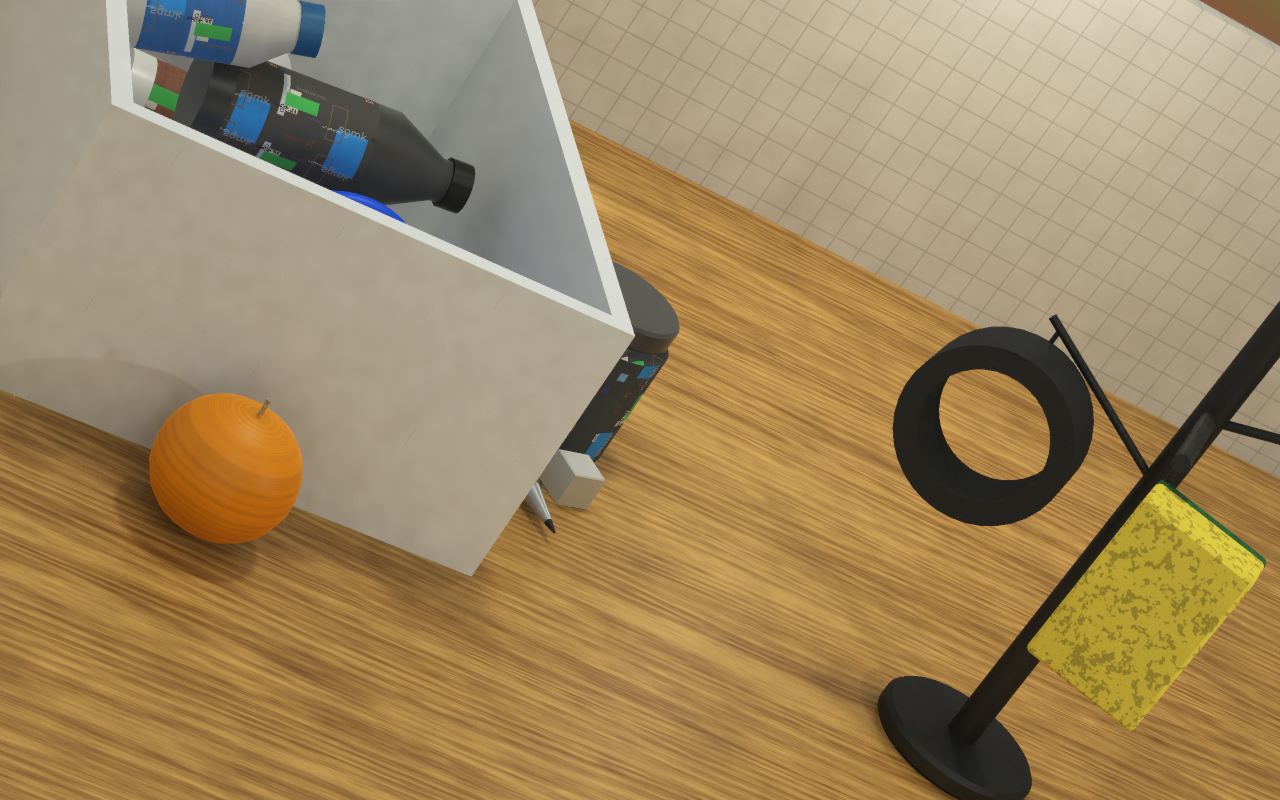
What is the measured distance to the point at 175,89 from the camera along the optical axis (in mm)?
1880

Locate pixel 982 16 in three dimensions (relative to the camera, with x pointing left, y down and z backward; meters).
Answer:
(-0.252, -0.282, -2.334)

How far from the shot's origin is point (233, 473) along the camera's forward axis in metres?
1.551

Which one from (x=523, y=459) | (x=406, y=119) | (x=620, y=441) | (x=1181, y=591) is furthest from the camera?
(x=620, y=441)

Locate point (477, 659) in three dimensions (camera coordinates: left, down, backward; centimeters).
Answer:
(8.4, 13.5, -164.7)

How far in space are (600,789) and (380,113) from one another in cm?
42.9

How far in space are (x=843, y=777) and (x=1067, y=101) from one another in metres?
0.780

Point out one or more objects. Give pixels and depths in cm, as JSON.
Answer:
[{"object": "block", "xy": [572, 479], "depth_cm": 182.7}, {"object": "sponge", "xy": [1147, 605], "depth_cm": 156.3}]

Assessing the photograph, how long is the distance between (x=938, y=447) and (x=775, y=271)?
545 millimetres

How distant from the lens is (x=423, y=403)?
1.647 metres

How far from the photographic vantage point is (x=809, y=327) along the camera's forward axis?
89.52 inches

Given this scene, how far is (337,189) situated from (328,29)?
18.2cm

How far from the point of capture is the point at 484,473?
5.505 ft

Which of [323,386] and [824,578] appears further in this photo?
[824,578]

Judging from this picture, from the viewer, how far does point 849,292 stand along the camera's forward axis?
2.375 m

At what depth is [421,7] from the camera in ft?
6.409

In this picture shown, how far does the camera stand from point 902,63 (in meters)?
2.347

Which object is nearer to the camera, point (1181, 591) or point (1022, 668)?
point (1181, 591)
